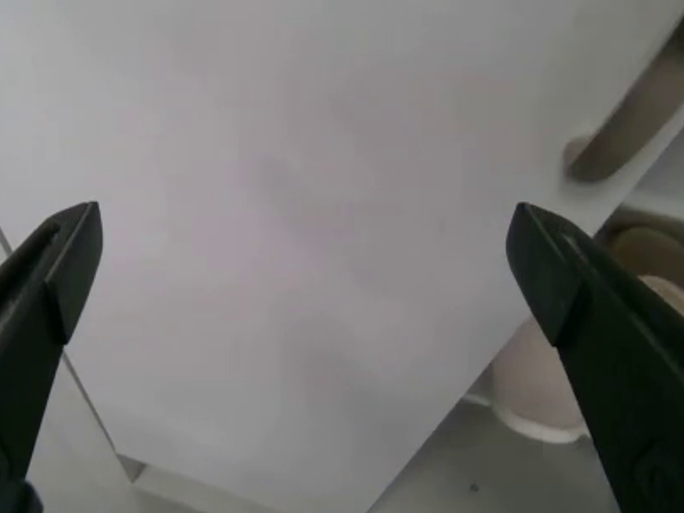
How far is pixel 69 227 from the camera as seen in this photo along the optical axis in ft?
0.342

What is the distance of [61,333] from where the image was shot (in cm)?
9.9

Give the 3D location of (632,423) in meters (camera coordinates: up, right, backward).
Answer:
(-0.026, 0.044, -0.091)

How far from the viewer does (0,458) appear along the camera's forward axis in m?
0.075

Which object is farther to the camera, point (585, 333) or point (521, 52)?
point (521, 52)

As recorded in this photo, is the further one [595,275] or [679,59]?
[679,59]

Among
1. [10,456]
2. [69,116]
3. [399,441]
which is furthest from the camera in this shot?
[399,441]

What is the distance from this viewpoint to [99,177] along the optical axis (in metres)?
0.224

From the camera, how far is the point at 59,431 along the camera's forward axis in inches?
27.22

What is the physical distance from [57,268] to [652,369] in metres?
0.098

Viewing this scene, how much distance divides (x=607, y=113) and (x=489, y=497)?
20.48 inches

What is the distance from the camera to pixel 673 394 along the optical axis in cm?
8.2

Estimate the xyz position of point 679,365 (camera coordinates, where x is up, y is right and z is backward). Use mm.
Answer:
(-16, 49, -87)

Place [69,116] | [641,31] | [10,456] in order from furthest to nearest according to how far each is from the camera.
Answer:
[69,116] > [641,31] > [10,456]

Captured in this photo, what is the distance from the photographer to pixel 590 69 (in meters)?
0.153

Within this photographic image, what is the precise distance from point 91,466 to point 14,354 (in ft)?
2.307

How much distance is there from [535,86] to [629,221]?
0.434 m

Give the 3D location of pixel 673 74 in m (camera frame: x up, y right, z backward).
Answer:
(0.046, 0.083, -0.149)

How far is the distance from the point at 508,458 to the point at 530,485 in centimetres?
3.2

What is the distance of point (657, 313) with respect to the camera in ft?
0.307

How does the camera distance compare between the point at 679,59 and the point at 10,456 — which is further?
the point at 679,59

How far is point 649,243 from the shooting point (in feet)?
1.675

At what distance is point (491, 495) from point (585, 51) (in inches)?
21.27
